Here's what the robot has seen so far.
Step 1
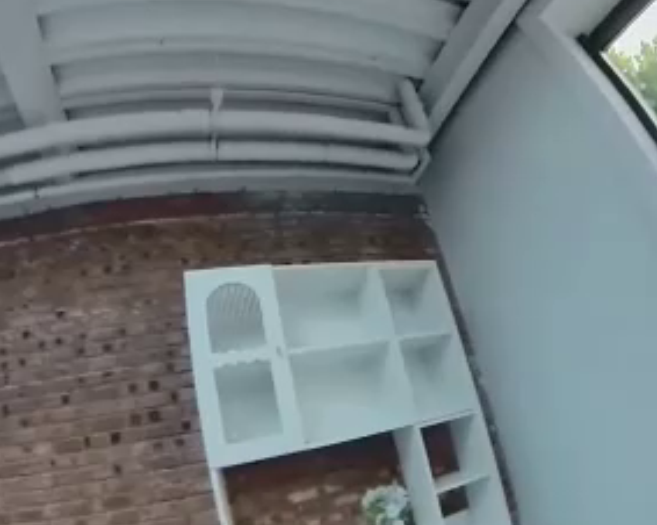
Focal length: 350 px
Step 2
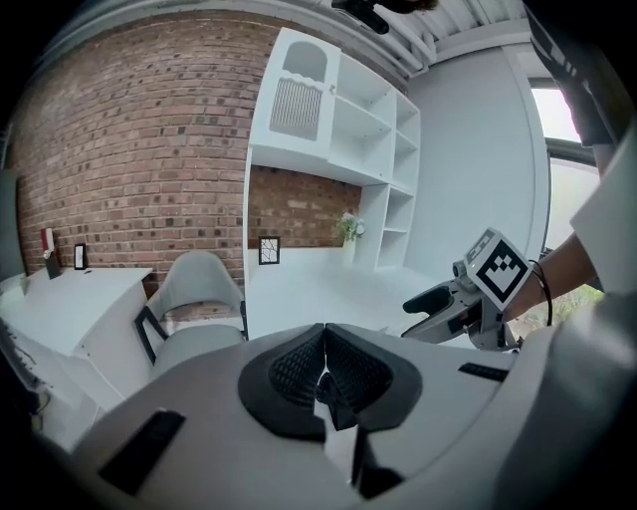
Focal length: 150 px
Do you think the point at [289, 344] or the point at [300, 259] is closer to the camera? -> The point at [289, 344] is nearer.
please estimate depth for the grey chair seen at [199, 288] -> That's 2.2 feet.
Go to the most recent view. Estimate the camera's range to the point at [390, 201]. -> It's roughly 3.4 feet from the lens.
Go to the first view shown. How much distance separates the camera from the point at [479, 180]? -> It's roughly 5.5 feet from the lens.
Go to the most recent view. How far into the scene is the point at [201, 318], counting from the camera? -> I'd estimate 2.5 feet.
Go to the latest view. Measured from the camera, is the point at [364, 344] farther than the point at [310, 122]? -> no
